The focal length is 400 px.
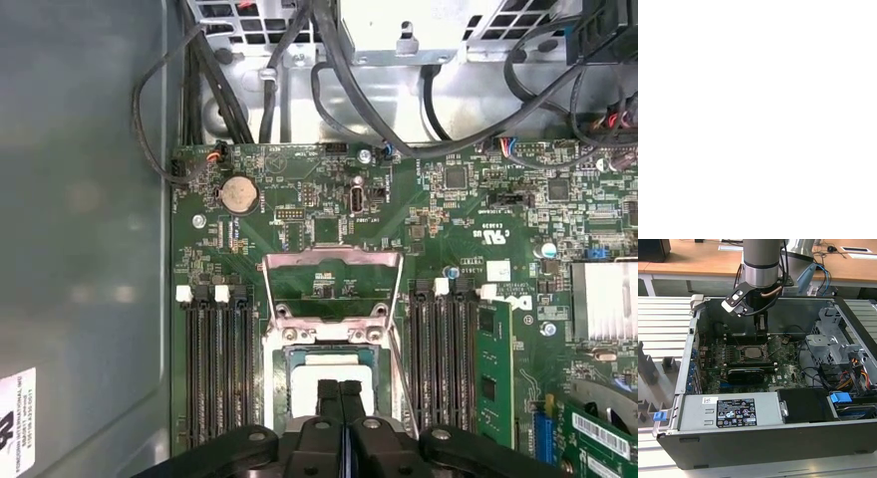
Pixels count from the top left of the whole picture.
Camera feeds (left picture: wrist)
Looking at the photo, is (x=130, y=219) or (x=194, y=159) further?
(x=194, y=159)

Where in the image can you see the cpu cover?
(334, 258)

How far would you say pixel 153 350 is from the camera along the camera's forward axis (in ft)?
0.679

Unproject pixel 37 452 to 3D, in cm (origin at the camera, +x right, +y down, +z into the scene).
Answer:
(-8.7, 6.5, 12.2)

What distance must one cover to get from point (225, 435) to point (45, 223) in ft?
0.287

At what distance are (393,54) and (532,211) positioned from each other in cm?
13.0

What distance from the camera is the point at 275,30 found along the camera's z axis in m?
0.222

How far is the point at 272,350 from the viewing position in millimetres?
219

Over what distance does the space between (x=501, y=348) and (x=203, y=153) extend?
19.0 cm

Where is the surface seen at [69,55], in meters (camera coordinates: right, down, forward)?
(-0.088, -0.067, 0.139)

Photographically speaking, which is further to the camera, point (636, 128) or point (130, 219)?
point (636, 128)

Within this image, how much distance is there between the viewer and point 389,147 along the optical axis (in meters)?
0.202

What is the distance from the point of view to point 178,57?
0.760 feet

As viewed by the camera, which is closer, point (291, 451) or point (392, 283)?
point (291, 451)

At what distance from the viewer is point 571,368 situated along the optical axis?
21.7 centimetres

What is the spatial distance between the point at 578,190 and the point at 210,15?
22.5cm

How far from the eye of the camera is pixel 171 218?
227 mm

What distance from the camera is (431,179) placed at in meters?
0.225
